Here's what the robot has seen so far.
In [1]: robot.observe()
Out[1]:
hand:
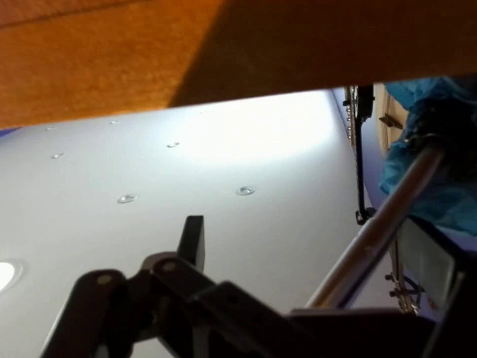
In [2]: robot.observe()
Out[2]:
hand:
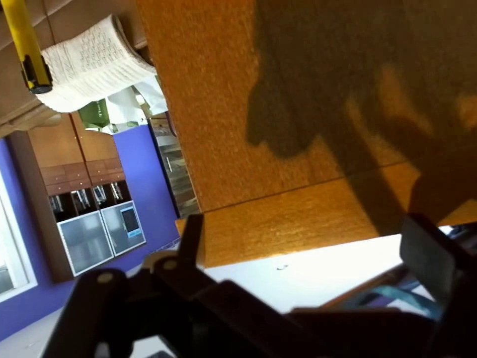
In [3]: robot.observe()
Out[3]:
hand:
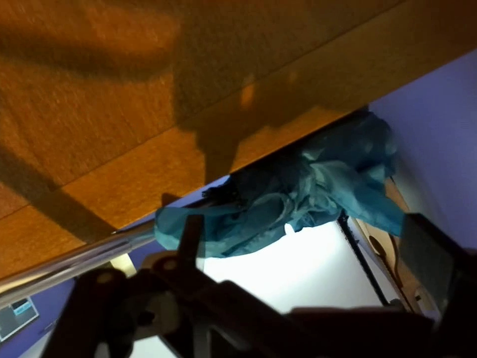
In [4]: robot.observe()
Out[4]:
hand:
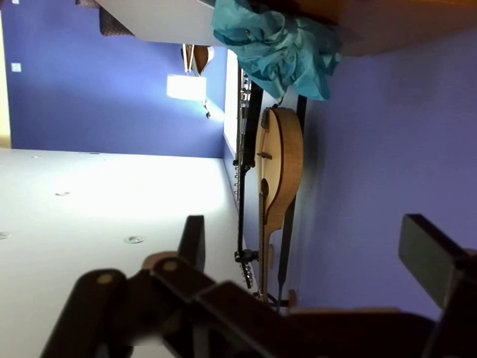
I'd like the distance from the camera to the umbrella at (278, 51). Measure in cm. 37.6 centimeters
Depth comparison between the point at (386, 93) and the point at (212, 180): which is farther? the point at (212, 180)
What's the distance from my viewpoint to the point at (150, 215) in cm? 269.8 centimeters
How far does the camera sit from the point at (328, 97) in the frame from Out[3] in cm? 16.5 centimeters
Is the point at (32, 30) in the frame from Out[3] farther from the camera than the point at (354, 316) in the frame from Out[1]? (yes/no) yes
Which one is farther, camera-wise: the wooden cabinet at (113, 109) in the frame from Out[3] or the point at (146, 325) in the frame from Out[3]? the wooden cabinet at (113, 109) in the frame from Out[3]
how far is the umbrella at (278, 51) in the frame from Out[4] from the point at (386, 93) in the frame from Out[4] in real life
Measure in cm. 31.5 centimeters
